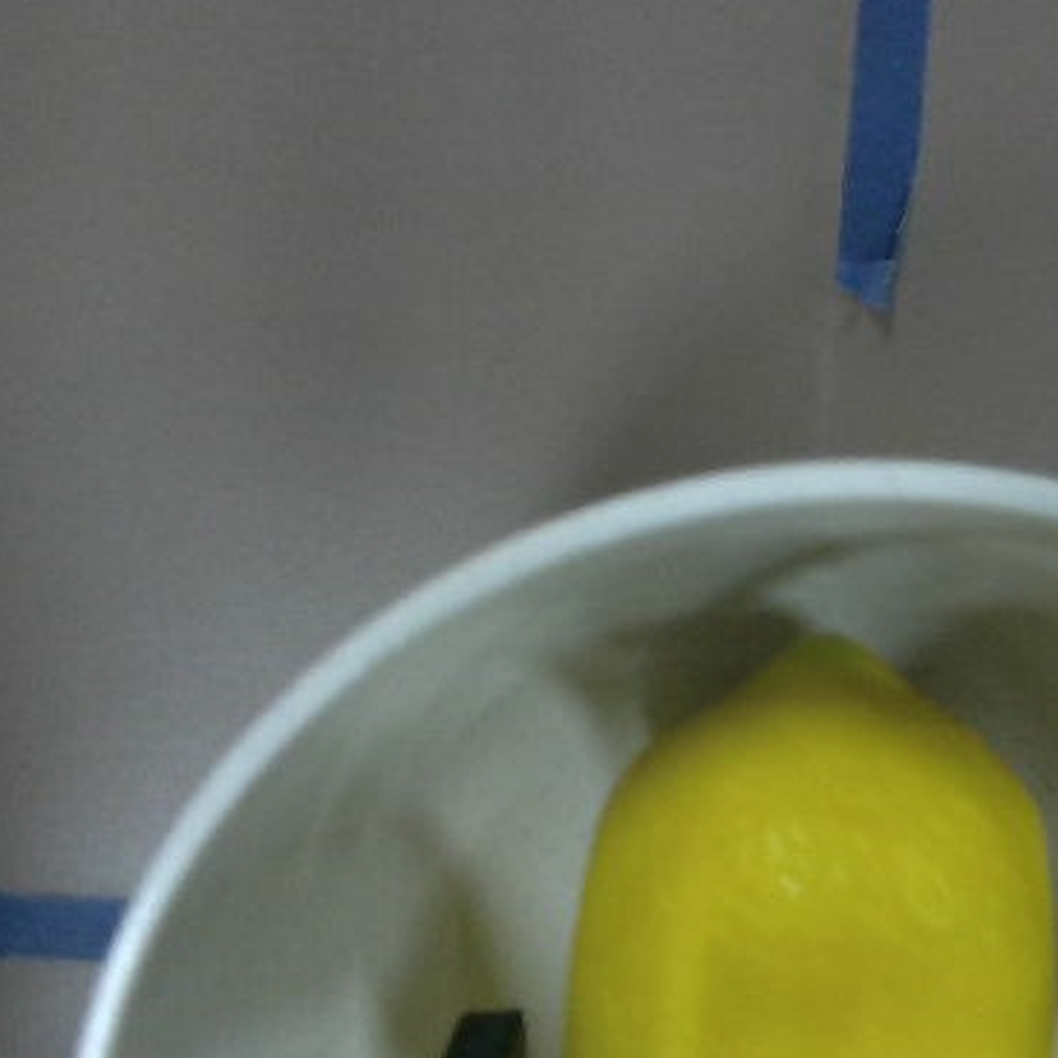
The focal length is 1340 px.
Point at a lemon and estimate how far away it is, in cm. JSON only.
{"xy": [811, 1027], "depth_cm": 13.7}
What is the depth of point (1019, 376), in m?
0.19
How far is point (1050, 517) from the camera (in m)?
0.12
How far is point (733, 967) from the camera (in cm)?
13.8
